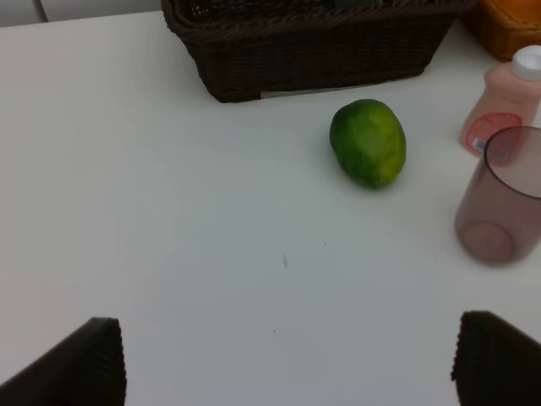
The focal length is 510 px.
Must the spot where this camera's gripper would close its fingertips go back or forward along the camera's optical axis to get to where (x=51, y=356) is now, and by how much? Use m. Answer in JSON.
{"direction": "back", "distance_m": 0.025}

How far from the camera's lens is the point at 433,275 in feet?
1.38

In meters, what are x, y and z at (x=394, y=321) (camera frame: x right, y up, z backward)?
(0.091, -0.088, -0.393)

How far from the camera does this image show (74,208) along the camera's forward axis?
448mm

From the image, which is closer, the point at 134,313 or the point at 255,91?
the point at 134,313

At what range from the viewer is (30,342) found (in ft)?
1.23

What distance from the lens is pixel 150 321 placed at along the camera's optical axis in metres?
0.39

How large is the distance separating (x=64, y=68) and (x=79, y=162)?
14.2 centimetres

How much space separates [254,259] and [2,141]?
27.2 cm

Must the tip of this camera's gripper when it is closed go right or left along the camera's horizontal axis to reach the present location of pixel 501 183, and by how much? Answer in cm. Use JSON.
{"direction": "right", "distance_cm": 14.9}

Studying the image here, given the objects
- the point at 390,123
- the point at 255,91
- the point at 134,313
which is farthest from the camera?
the point at 255,91

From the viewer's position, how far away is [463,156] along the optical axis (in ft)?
1.64

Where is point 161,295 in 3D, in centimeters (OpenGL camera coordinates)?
(-8.9, -7.0, -40.0)

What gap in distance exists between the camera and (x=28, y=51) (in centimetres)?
57.5

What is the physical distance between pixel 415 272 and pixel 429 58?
0.801 feet

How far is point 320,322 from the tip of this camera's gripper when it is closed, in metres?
0.28

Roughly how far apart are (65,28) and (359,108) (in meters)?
0.37

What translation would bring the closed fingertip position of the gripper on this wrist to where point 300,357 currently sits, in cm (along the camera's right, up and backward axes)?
(1.5, -8.0, -25.0)

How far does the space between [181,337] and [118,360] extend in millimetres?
270

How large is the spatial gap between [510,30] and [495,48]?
1.60 inches

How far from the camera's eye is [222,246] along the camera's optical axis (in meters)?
0.43

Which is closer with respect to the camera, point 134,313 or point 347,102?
point 134,313

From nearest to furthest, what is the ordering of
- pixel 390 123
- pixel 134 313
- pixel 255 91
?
pixel 134 313, pixel 390 123, pixel 255 91

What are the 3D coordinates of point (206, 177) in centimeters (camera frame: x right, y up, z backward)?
(-6.3, 2.7, -47.4)

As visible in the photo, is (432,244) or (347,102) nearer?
(432,244)

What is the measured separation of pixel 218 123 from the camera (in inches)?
20.39

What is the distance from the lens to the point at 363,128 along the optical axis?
443 mm
